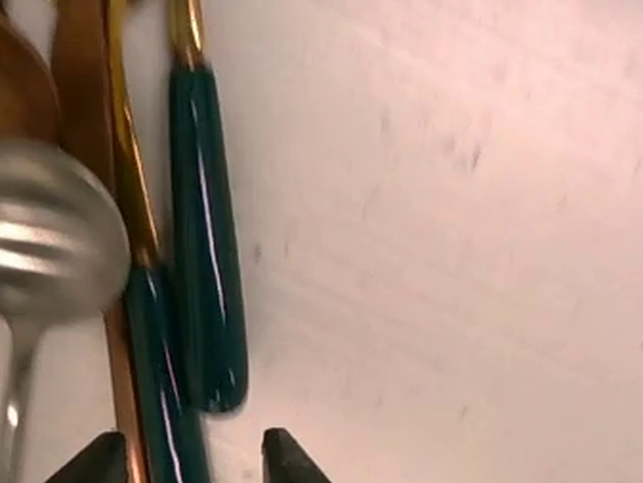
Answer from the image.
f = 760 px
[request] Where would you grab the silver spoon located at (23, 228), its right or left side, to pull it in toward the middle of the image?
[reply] right
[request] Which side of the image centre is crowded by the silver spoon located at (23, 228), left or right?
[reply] left
